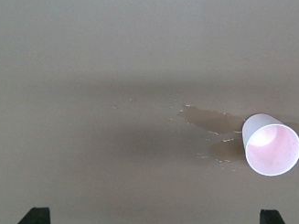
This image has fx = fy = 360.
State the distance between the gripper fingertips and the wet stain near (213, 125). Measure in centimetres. ~40.3 cm
